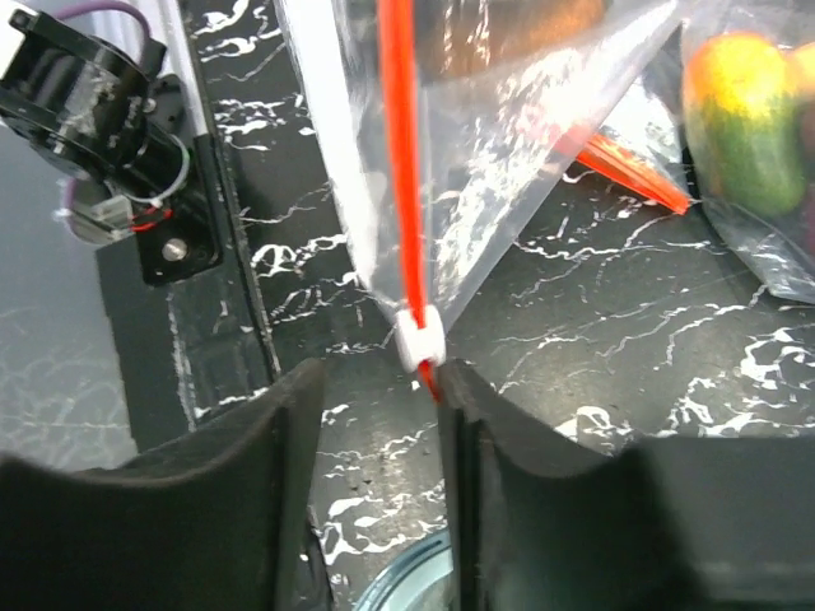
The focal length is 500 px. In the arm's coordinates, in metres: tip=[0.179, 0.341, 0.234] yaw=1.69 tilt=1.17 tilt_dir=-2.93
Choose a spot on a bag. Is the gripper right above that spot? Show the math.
Bag: at (748, 88)
Where the gripper would land: (449, 417)
Error right in the image ≈ 0.193 m
Error up in the image ≈ 0.185 m
Image right, in the arm's axes = (cos(yaw), sin(yaw)) = (cos(1.69), sin(1.69)) = (-0.119, 0.993)
Image up, in the arm's axes = (-sin(yaw), cos(yaw)) = (-0.993, -0.119)
Move = error right × image right + error up × image up = 0.193 × (-0.119, 0.993) + 0.185 × (-0.993, -0.119) = (-0.207, 0.170) m
New position = tip + move = (0.179, 0.341) + (-0.207, 0.170) = (-0.028, 0.511) m
Distance to move = √((-0.207)² + 0.170²) = 0.268 m
Lined up (within 0.02 m)? 0.268 ≥ 0.02, so no
